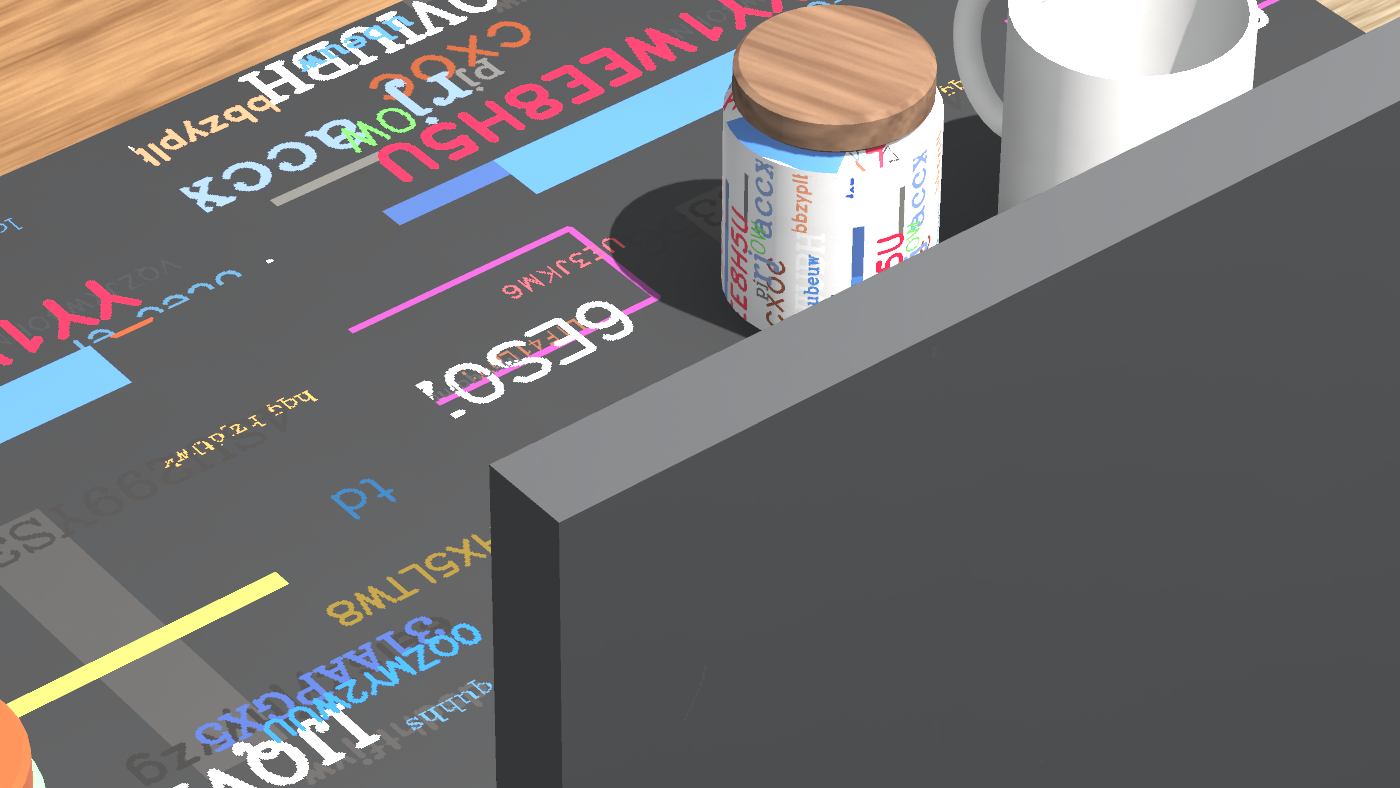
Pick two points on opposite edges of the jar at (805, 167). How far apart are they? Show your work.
Real size ≈ 7.5 cm
Edge pixels: (722, 166), (941, 169)
Size in pixels = √((941 - 722)² + (169 - 166)²) = 219 px
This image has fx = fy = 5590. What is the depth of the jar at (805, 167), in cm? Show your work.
Depth = focal length · real size / size in pixels = 5590 · 7.5 / 219 = 191.4 cm
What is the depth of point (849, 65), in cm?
190.0
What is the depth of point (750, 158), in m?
1.90
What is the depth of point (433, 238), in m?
1.99
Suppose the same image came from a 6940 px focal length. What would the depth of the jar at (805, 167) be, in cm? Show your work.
Depth = focal length · real size / size in pixels = 6940 · 7.5 / 219 = 237.7 cm
